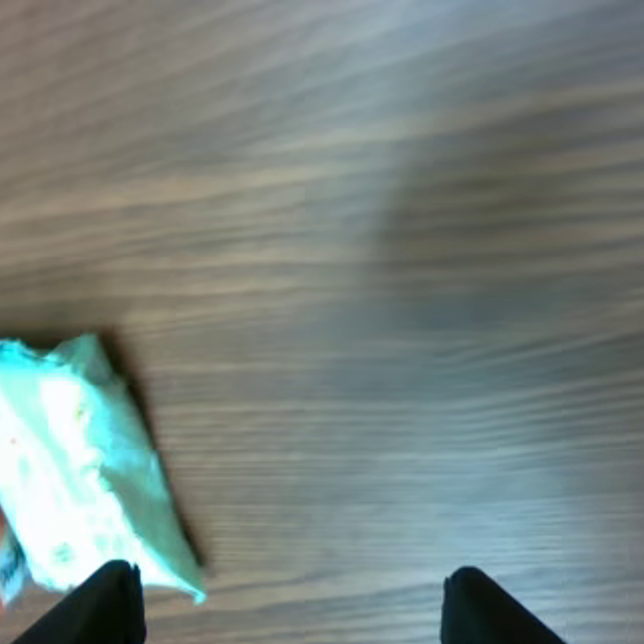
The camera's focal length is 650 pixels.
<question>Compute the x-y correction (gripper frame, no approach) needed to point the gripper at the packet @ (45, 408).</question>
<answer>8.6 cm to the left; 3.4 cm down</answer>
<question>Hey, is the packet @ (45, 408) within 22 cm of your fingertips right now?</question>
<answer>yes</answer>
